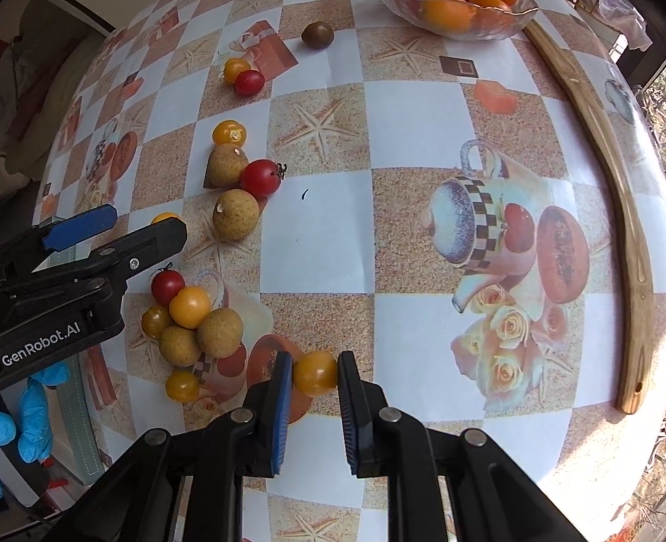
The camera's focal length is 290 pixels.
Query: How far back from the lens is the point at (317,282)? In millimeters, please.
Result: Roughly 148 mm.
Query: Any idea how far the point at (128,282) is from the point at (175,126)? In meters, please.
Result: approx 0.132 m
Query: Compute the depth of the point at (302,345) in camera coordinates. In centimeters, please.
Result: Somewhere near 14.7 cm.
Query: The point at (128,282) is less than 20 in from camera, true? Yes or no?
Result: Yes.
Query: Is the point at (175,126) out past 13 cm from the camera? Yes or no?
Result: Yes.
